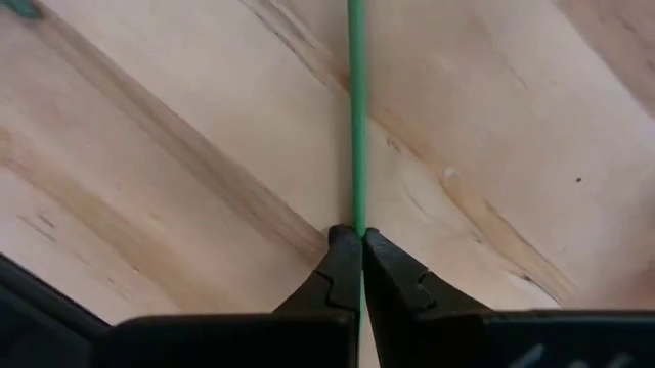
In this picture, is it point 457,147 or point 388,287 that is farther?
point 457,147

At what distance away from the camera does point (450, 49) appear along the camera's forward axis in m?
0.08

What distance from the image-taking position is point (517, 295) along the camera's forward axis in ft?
0.36

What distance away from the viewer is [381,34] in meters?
0.08

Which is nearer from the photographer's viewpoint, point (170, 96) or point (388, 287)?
point (388, 287)

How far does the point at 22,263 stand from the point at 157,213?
0.07 metres

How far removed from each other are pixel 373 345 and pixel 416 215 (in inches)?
2.27

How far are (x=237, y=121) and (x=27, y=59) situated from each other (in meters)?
0.07

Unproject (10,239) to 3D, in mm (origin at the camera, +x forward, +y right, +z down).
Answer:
(126, -124, 22)

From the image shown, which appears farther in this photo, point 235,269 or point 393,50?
point 235,269

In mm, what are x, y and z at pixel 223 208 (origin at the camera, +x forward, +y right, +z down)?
(109, -37, 8)

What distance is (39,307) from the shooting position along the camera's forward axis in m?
0.13

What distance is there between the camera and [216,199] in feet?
0.36

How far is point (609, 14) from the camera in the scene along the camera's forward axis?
0.08m

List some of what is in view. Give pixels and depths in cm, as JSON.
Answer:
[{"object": "thin green stem", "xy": [357, 209], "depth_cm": 10.1}]

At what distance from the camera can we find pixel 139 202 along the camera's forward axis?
0.11m

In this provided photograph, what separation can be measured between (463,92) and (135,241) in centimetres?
12.0

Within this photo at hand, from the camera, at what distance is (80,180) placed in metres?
0.11
